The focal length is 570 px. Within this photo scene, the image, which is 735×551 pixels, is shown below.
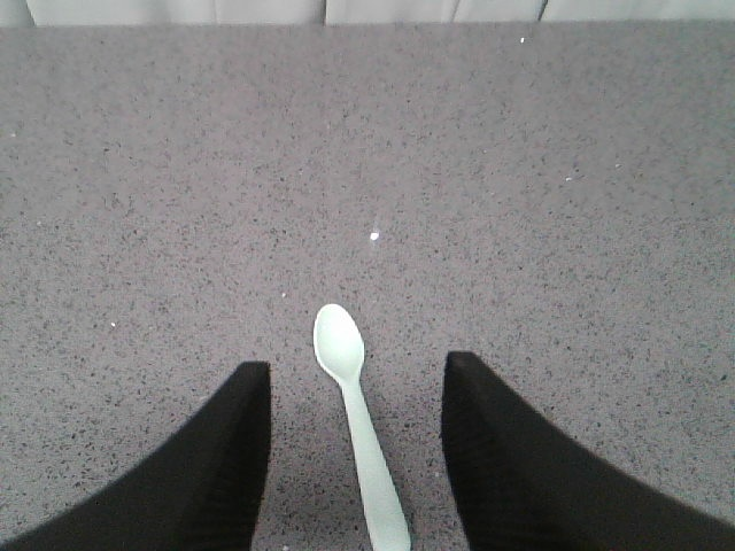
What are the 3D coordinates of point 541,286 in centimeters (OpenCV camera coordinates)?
(13.4, 2.6, 41.3)

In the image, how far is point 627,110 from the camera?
0.525 metres

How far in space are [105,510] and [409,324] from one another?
1.080 feet

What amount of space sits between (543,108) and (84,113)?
0.398 m

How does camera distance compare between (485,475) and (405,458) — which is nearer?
(485,475)

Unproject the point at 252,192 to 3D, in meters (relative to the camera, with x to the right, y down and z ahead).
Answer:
(-0.081, -0.045, 0.439)

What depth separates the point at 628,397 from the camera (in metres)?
0.371

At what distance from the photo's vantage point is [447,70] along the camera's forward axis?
537 mm

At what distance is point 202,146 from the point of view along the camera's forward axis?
460mm

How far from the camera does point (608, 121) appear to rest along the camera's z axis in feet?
1.690

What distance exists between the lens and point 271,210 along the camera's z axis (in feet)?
1.414

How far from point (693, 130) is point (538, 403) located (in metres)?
0.320

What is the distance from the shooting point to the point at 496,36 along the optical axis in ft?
1.873

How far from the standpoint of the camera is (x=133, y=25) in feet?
1.763

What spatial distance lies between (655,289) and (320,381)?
10.06 inches

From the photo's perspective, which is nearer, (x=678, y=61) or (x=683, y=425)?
(x=683, y=425)

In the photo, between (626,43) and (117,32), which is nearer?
(117,32)

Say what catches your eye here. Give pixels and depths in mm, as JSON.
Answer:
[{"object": "spoon", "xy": [362, 441], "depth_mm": 336}]
